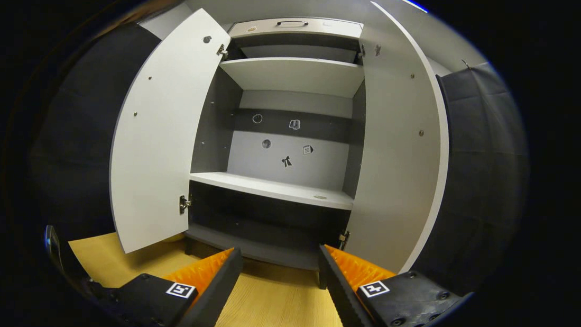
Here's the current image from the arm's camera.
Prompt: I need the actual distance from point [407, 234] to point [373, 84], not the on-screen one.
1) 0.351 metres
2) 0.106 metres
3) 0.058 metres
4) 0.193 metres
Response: 1)

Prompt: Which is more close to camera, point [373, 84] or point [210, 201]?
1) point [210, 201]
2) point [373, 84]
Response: 2)

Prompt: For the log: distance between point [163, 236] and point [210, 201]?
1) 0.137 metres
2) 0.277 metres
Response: 2)

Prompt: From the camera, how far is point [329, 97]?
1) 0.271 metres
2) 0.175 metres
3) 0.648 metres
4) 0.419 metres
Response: 3)

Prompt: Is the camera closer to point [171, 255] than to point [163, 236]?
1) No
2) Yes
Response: 1)

